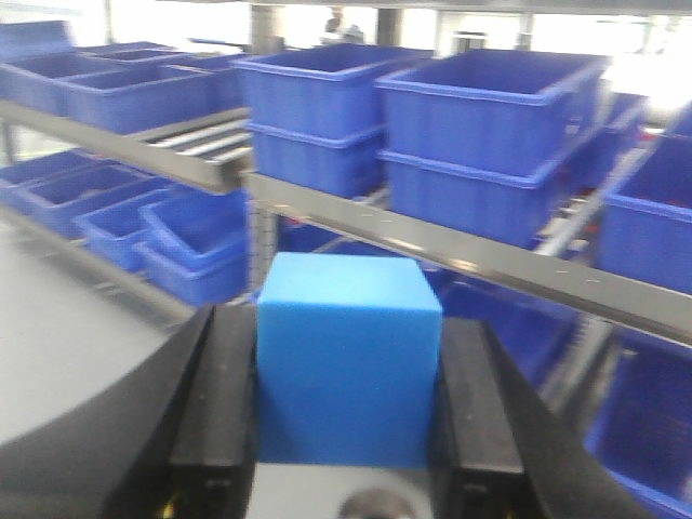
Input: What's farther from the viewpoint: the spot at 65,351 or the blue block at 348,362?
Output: The spot at 65,351.
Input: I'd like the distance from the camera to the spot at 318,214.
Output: About 4.7 feet.
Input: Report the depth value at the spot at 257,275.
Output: About 5.9 feet.
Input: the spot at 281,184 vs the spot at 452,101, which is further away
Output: The spot at 281,184.
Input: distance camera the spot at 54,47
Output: About 8.5 feet.
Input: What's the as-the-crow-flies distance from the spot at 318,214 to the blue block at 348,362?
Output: About 4.3 feet.
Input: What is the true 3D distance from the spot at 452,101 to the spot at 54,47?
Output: About 7.6 feet.
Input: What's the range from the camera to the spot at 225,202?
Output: About 7.1 feet.
